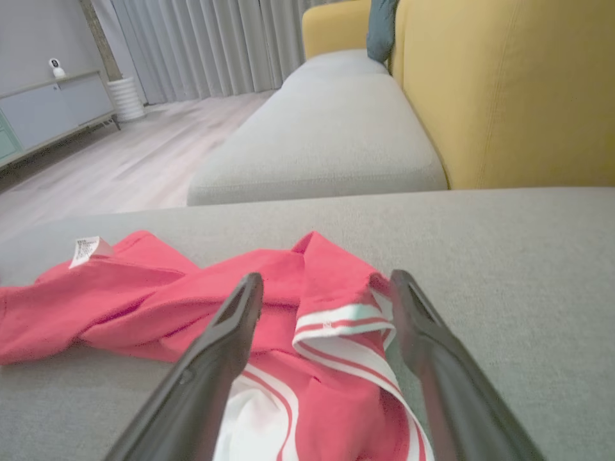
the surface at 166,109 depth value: 3.58 m
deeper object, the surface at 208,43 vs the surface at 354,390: The surface at 208,43
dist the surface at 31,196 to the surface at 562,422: 2.41 m
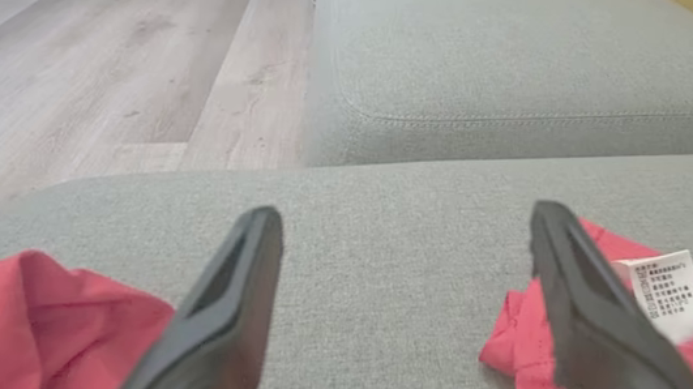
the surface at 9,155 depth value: 1.26 m
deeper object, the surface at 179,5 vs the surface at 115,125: The surface at 179,5
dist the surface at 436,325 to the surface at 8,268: 0.18 m
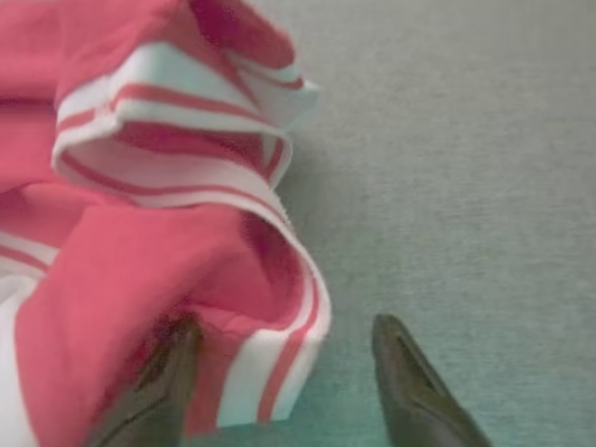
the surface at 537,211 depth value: 0.17 m
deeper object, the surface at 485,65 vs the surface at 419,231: The surface at 485,65
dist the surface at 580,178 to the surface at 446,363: 0.10 m
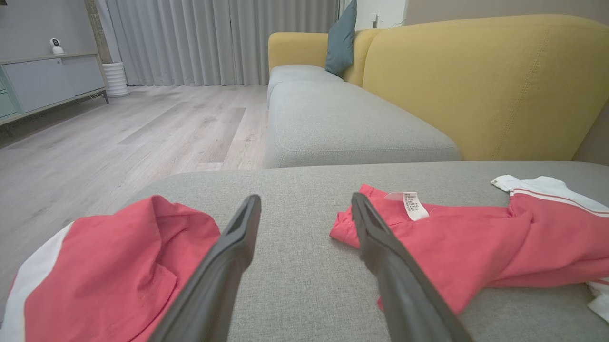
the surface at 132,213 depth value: 0.20 m
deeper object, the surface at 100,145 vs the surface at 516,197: The surface at 100,145
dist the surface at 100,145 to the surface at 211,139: 0.69 m
